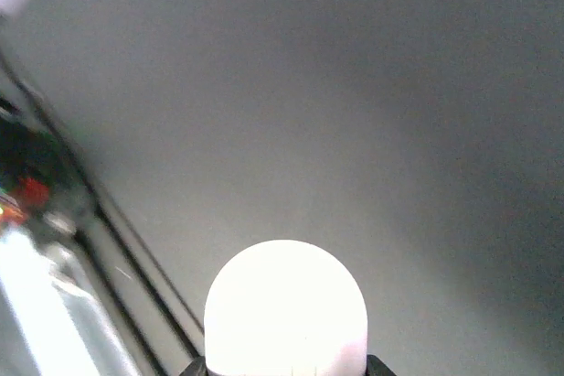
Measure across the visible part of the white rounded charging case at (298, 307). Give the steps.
Physical size ≈ 3.8 cm
Edges: (205, 307), (365, 307)
Size in pixels = 365 - 205 = 160 px
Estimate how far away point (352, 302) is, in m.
0.087
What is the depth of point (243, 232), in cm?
29.1
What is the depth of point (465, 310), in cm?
22.8
